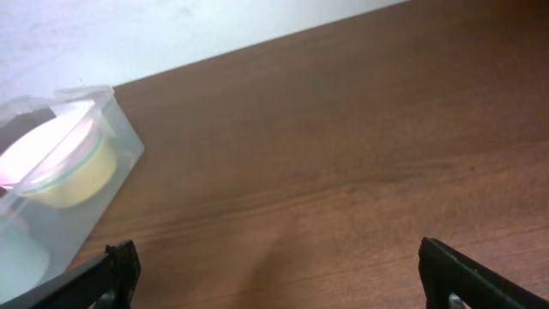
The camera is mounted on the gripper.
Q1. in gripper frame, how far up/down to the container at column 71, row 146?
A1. You'd move 3.7 cm down.

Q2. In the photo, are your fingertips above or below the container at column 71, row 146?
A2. In the photo, the fingertips are below the container at column 71, row 146.

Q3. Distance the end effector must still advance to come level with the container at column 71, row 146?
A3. About 18.2 cm, forward only.

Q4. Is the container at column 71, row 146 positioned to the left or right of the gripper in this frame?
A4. I'd say left.

